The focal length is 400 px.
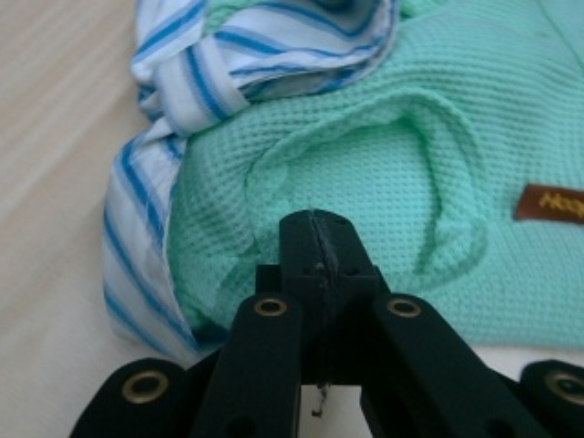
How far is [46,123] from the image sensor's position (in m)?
0.131

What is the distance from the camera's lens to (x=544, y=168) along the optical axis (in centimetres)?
13.3

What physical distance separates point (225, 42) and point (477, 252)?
0.100m

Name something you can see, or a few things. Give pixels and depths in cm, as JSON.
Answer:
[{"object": "striped cloth", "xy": [163, 81], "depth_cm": 10.3}]

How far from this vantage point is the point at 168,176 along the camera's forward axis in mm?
93

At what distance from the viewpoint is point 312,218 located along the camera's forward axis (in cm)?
10.0

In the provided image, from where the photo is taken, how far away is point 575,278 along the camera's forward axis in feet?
0.405

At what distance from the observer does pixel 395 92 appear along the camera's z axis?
0.125m

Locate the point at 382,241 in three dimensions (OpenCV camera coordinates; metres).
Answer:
(0.024, 0.006, 0.105)

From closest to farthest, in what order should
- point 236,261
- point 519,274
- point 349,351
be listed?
1. point 349,351
2. point 236,261
3. point 519,274

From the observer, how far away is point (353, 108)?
0.123 meters

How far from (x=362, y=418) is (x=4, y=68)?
164 millimetres

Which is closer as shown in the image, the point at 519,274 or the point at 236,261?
the point at 236,261

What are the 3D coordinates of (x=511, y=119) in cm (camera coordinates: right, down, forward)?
(7.3, -3.3, 13.3)

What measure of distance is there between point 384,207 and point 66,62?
0.124 m

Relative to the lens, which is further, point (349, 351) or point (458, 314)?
point (458, 314)

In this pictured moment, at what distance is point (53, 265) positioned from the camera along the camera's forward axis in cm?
11.5

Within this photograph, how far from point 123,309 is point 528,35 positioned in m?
0.160
